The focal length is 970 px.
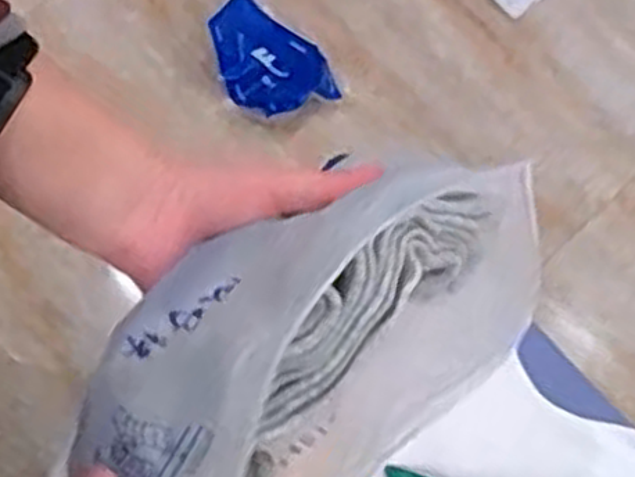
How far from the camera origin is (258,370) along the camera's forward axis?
343mm

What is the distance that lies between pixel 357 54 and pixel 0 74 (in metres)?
1.216

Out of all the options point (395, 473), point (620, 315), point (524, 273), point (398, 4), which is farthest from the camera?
point (398, 4)

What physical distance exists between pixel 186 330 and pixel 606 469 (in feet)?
1.547

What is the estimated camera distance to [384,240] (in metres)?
0.363

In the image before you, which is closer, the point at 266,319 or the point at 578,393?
the point at 266,319

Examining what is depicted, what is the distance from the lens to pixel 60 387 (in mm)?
1294

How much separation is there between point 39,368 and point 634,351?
84.4 centimetres

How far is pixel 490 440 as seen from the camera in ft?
2.361

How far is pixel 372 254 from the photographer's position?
1.173ft

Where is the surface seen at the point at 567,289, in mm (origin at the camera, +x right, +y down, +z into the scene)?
(364, 75, 1489)

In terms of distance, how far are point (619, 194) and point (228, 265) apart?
1.236 metres

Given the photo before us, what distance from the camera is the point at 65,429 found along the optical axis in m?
1.280

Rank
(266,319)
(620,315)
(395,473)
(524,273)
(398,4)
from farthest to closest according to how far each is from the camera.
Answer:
1. (398,4)
2. (620,315)
3. (395,473)
4. (524,273)
5. (266,319)

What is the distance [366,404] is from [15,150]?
170mm

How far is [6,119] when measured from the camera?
37.4 cm

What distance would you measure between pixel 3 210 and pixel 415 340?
1.079 meters

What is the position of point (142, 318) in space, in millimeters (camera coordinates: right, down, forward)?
(-70, 32, 381)

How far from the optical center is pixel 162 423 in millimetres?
337

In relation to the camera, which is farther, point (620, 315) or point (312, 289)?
point (620, 315)

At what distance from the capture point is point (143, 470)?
1.082 feet

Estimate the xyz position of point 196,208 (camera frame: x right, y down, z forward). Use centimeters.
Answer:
(-5.2, -1.3, 41.4)

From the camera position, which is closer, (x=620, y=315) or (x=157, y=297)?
(x=157, y=297)
